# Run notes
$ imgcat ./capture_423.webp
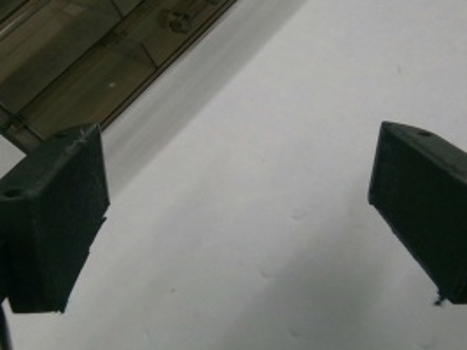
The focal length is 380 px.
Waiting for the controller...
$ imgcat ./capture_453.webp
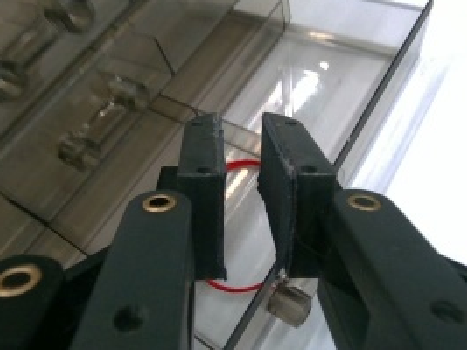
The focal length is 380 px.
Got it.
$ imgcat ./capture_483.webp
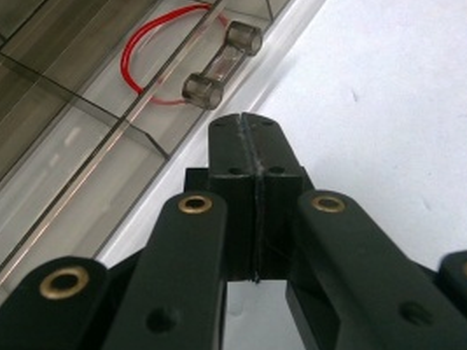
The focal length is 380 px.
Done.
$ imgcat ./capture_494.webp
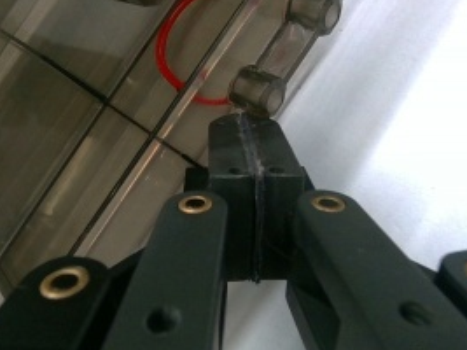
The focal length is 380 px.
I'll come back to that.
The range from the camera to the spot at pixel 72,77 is eight centimetres.
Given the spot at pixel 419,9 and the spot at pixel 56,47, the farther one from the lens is the spot at pixel 419,9.
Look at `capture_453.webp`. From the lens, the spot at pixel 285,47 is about nineteen centimetres away.
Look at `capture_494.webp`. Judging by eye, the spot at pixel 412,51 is ten centimetres from the camera.
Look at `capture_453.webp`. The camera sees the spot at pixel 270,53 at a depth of twenty centimetres.
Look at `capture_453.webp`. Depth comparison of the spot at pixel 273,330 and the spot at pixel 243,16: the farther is the spot at pixel 243,16.
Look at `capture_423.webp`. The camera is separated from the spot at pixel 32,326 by fifteen centimetres.
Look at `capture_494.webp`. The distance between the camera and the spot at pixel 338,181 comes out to ten centimetres.
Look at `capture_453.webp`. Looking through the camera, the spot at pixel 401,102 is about sixteen centimetres away.
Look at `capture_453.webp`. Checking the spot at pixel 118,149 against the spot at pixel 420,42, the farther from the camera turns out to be the spot at pixel 420,42.
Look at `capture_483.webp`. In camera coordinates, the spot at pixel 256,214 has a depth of eight centimetres.
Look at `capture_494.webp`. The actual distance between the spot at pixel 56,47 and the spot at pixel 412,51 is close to nine centimetres.
